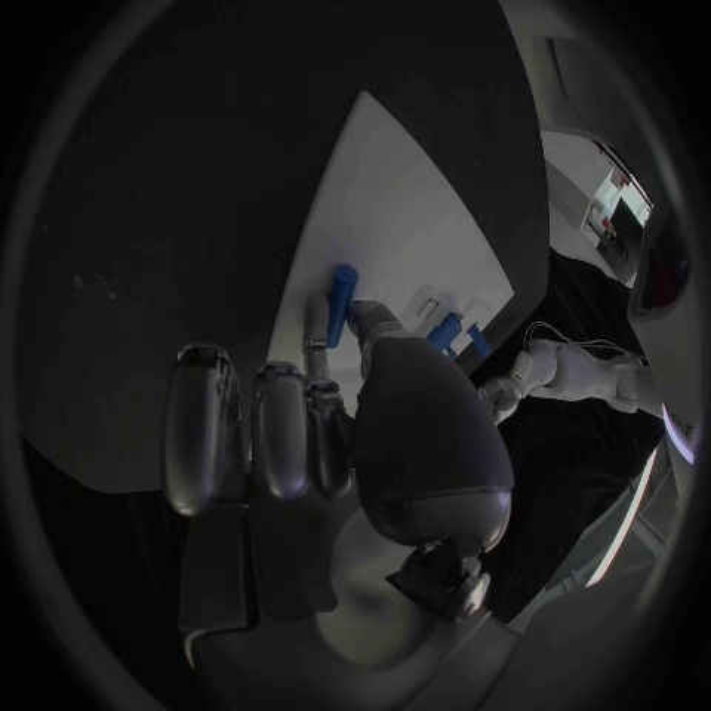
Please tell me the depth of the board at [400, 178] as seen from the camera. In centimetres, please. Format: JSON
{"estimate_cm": 9.2}
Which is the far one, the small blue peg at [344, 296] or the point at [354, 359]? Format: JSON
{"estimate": "point at [354, 359]"}
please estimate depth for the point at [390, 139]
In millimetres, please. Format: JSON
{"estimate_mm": 75}
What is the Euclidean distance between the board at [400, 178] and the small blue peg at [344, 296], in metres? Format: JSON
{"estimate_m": 0.064}
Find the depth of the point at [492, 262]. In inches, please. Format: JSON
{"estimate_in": 7.5}
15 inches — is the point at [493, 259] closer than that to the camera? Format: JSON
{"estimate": true}
